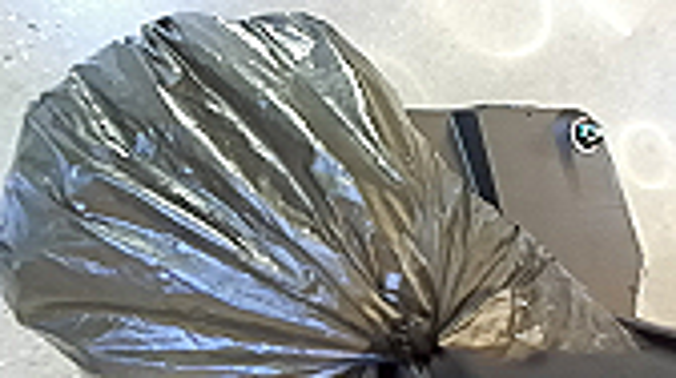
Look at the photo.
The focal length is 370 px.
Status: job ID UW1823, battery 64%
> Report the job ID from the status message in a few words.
UW1823
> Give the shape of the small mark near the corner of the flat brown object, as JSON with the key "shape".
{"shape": "round"}
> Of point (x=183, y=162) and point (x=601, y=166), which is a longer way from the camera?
point (x=601, y=166)
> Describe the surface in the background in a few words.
a pale, light grey surface
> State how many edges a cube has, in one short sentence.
A cube has twelve edges.
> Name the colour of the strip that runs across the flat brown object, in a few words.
black
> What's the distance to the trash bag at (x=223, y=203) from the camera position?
about 0.142 metres
